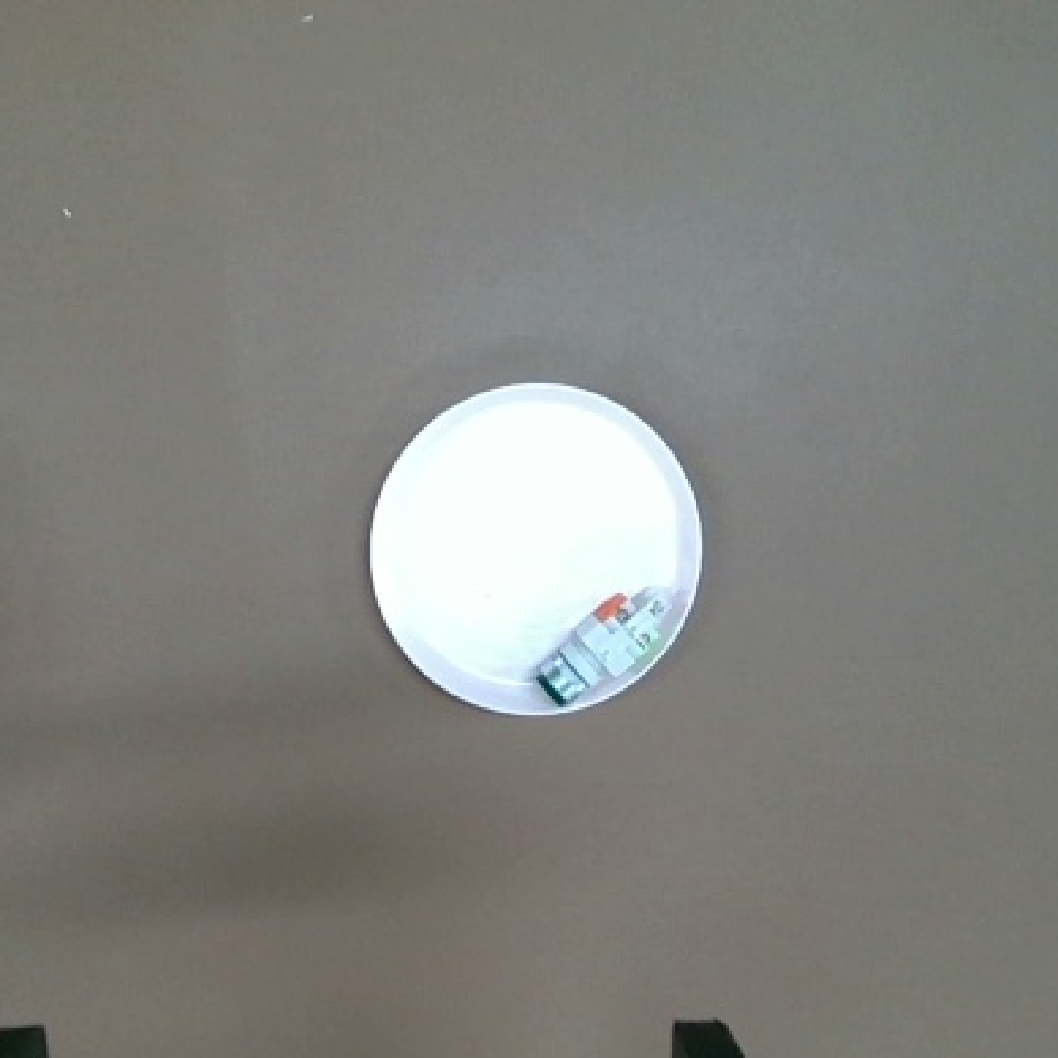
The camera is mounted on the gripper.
Can I get the width of the white plate in cm?

18.6

